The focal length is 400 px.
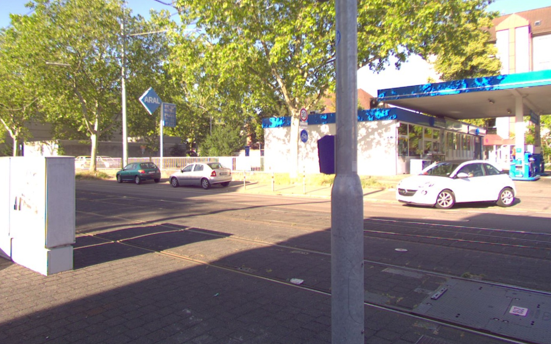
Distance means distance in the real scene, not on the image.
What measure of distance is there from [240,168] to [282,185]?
4563mm

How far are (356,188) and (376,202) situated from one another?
3.97m

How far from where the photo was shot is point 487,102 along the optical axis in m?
25.4

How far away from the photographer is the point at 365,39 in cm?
190

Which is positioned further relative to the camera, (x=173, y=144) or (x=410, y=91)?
(x=173, y=144)

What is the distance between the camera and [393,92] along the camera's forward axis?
23099mm

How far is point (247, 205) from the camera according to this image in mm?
11879

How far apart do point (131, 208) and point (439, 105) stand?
21.8 m

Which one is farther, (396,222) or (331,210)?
(331,210)

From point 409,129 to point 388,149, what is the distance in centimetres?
255

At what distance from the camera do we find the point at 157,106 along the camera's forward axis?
99.3 feet

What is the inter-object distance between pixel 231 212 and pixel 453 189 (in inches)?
266

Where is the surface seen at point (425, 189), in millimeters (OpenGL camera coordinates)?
(4525, -516, -12512)

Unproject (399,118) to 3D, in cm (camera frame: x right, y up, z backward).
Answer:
(716, 303, -2359)

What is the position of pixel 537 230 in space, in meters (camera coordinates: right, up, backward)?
(4.85, -1.04, -7.89)

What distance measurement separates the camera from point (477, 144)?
43.8m

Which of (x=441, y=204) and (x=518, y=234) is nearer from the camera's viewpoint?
(x=518, y=234)

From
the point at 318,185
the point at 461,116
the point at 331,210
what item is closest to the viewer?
the point at 331,210

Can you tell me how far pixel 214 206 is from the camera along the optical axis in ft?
37.7

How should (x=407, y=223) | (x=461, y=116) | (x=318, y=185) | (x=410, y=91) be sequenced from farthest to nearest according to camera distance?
(x=461, y=116) → (x=410, y=91) → (x=318, y=185) → (x=407, y=223)

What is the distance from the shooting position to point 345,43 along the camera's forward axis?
186 cm

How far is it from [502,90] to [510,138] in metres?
36.1

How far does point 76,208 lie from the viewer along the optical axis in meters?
4.76
